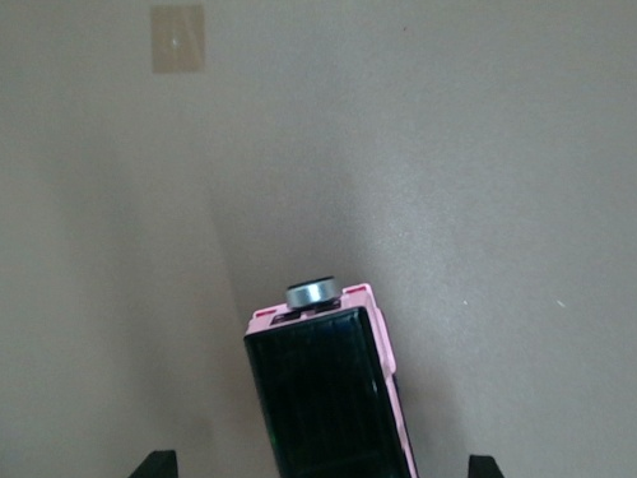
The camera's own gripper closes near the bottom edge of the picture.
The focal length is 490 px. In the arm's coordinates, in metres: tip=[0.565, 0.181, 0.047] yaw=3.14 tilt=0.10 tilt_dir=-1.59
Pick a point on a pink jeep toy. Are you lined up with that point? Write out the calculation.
Pink jeep toy: at (338, 420)
Going straight down, the gripper lands at: (327, 467)
Error right in the image ≈ 0.004 m
Error up in the image ≈ 0.017 m
Image right, in the arm's axes = (cos(yaw), sin(yaw)) = (cos(3.14), sin(3.14)) = (-1.000, 0.002)
Image up, in the arm's axes = (-sin(yaw), cos(yaw)) = (-0.002, -1.000)
Move = error right · image right + error up · image up = 0.004 · (-1.000, 0.002) + 0.017 · (-0.002, -1.000) = (-0.004, -0.017) m
Goal = tip + move = (0.565, 0.181) + (-0.004, -0.017) = (0.561, 0.164) m
Length of the move = √((-0.004)² + (-0.017)²) = 0.017 m
Lined up (within 0.02 m)? 0.017 < 0.02, so yes
